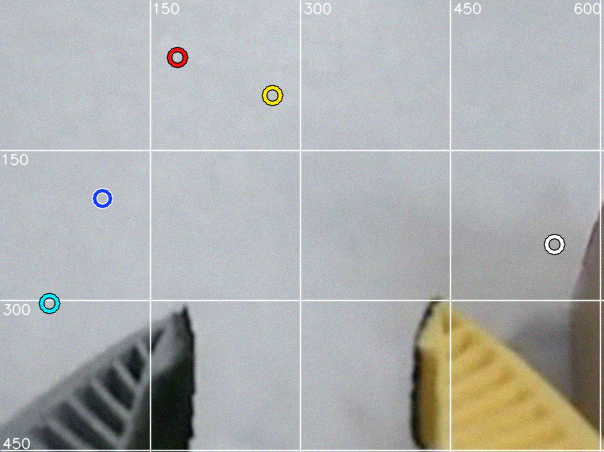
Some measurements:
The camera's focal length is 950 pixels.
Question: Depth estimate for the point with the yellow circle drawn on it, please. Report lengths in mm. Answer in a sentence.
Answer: The scene depth at the point with the yellow circle drawn on it is 334 mm.

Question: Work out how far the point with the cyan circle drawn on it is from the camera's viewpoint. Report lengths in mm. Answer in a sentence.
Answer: Measured from the camera, the point with the cyan circle drawn on it is 276 mm away.

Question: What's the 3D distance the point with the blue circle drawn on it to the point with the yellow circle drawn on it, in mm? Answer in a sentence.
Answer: The direct distance between the point with the blue circle drawn on it and the point with the yellow circle drawn on it works out to 73 mm.

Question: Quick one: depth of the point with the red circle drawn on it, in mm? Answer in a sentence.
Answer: From the viewpoint of this photo, the point with the red circle drawn on it is 346 mm away.

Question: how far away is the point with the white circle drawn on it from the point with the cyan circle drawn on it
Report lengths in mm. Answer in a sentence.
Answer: The estimated distance from the point with the white circle drawn on it to the point with the cyan circle drawn on it is 151 mm.

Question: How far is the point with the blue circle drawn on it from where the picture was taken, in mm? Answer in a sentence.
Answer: From where the picture was taken, the point with the blue circle drawn on it is about 302 mm away.

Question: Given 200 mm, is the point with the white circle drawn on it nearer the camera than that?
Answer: No.

